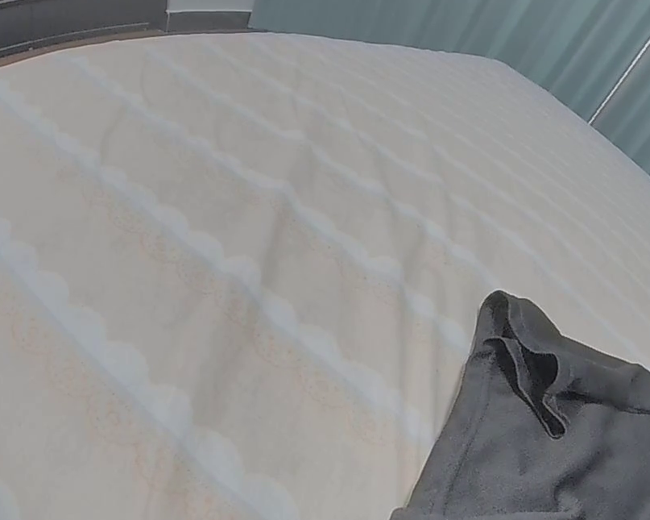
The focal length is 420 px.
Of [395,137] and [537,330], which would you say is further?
[395,137]

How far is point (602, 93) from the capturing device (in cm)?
133.0

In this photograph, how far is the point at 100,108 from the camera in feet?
1.023

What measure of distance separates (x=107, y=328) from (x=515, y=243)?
31.7 cm

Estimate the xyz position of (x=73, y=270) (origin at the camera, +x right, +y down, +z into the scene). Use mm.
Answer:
(-122, -1, 194)

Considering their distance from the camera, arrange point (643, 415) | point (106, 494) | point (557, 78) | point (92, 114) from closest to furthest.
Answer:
point (106, 494), point (643, 415), point (92, 114), point (557, 78)

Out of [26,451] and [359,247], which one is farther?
[359,247]

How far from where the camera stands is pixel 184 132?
314mm

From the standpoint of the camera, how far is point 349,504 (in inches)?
5.70

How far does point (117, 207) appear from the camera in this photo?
0.234 meters

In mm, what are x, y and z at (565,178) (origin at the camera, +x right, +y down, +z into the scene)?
(344, -138, 575)

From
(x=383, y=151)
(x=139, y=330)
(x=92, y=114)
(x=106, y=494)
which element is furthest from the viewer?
(x=383, y=151)

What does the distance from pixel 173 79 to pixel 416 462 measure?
37.9cm

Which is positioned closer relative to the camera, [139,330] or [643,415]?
[139,330]

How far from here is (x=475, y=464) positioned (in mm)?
166

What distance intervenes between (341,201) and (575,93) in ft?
4.979

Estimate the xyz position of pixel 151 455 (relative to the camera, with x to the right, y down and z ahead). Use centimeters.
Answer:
(-6.8, 6.9, 14.1)

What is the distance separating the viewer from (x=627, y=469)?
0.187 meters

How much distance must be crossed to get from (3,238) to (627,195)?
897 mm

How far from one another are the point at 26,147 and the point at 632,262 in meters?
0.609

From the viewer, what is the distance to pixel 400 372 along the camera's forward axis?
0.203 meters

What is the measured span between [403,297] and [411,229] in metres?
0.076

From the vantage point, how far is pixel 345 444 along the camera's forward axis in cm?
16.5
